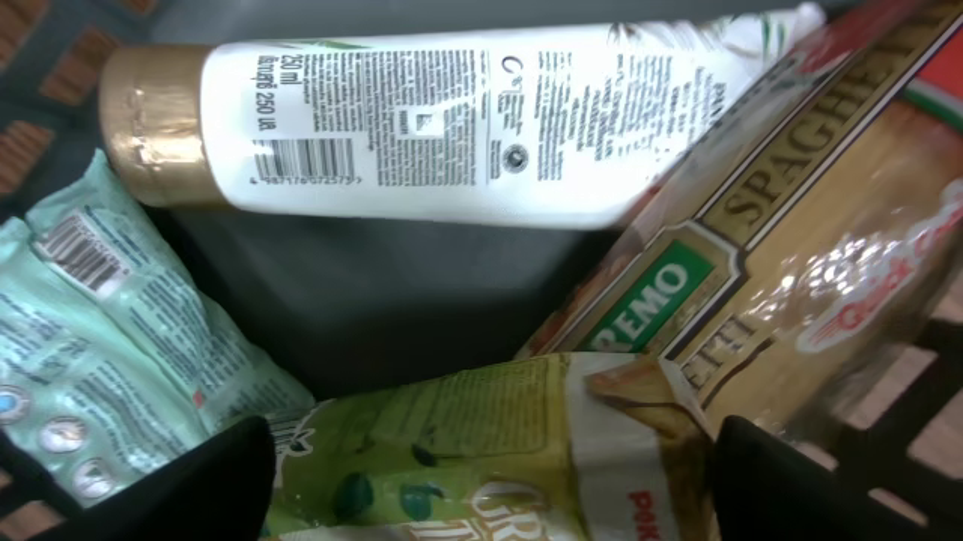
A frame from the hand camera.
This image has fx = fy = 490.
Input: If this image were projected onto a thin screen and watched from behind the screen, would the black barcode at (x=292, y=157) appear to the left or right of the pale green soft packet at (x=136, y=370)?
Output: Left.
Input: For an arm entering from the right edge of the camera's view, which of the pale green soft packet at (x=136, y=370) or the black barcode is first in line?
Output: The black barcode.
